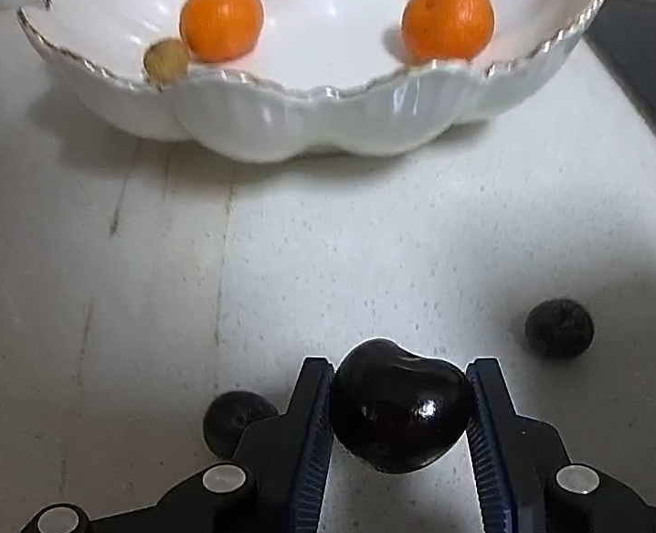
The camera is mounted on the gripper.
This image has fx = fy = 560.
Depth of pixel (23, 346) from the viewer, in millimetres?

183 mm.

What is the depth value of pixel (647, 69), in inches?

11.0 in.

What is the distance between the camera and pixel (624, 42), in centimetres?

29.7 cm.

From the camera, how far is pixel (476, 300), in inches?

7.4 in.

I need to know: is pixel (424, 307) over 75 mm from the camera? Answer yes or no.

Yes.

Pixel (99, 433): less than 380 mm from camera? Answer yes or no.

Yes.

